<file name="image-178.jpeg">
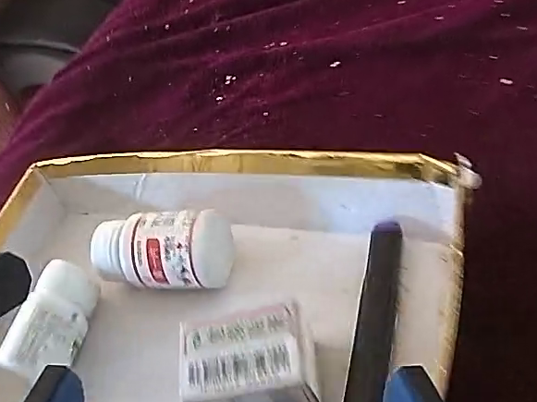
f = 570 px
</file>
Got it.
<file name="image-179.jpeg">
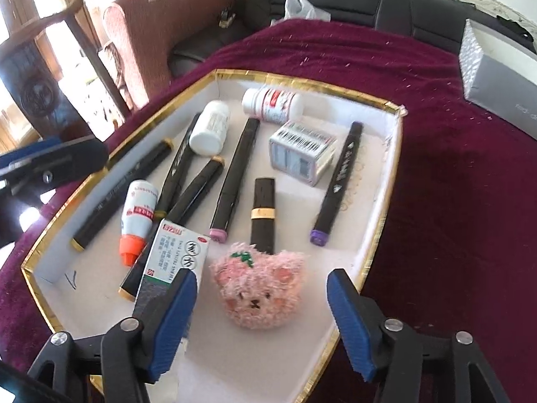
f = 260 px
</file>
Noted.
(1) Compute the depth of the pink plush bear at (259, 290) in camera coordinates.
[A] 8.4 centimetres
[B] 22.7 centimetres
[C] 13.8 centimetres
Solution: C
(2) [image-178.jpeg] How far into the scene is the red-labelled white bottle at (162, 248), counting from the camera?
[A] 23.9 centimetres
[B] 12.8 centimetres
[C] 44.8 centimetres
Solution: A
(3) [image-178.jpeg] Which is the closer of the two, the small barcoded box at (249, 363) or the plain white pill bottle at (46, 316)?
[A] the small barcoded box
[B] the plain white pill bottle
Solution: A
